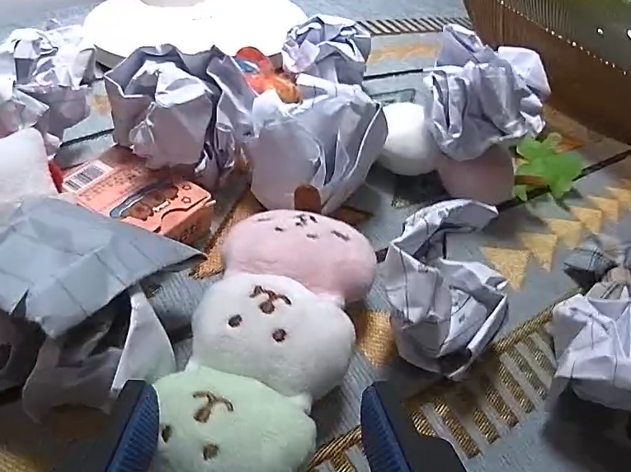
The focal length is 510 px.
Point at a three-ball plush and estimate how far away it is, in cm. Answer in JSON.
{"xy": [255, 363], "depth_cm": 13.5}
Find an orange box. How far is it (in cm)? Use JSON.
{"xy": [147, 199], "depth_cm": 18.6}
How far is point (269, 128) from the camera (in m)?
0.19
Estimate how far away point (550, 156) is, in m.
0.24
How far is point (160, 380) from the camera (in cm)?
13.3
